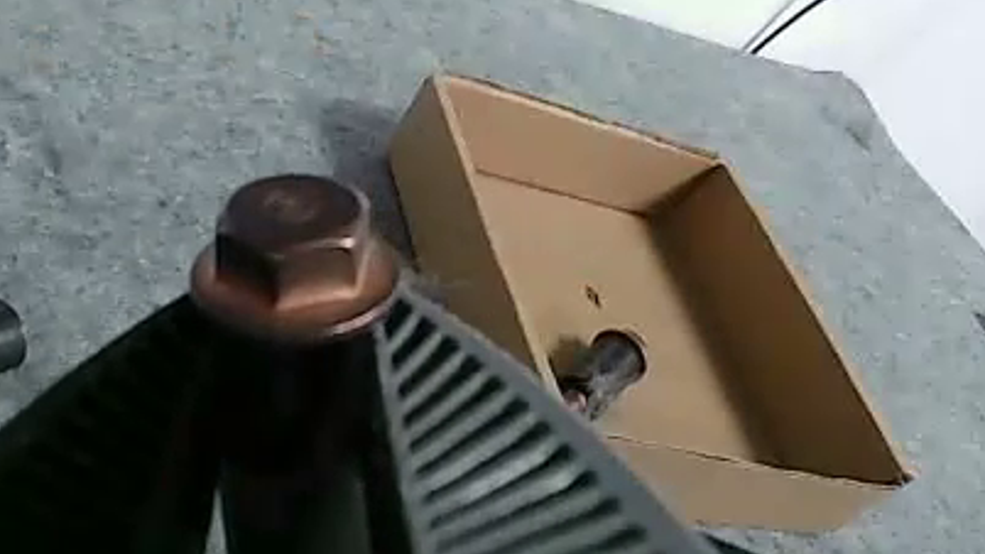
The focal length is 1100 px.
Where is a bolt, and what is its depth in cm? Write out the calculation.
Position in the image: (292, 248)
Opposite edges: (220, 220), (382, 306)
Size in pixels = √((382 - 220)² + (306 - 220)²) = 183 px
Actual size ≈ 1.8 cm
Distance = focal length · actual size / size in pixels = 1100 · 1.8 / 183 = 10.8 cm
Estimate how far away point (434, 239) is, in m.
0.377
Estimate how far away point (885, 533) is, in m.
0.399
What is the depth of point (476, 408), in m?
0.096
